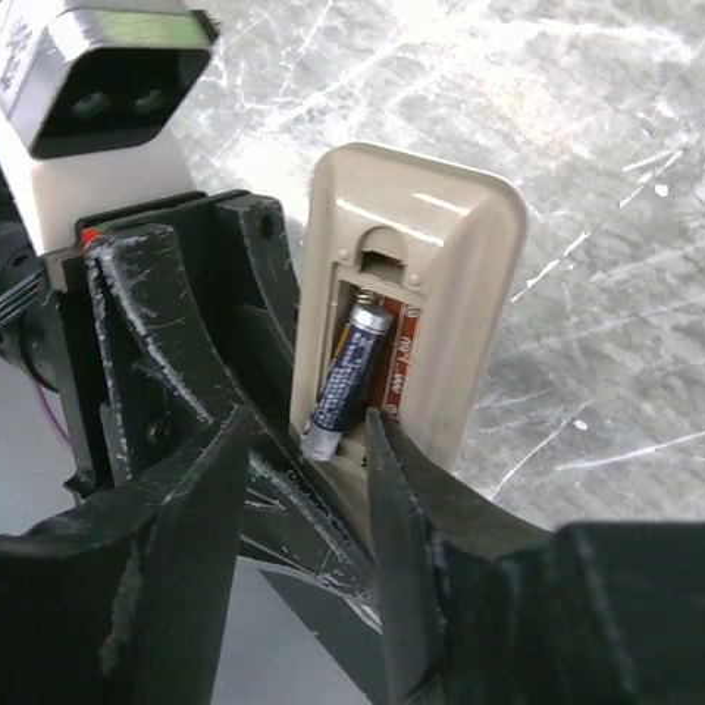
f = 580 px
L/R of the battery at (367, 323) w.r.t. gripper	Right
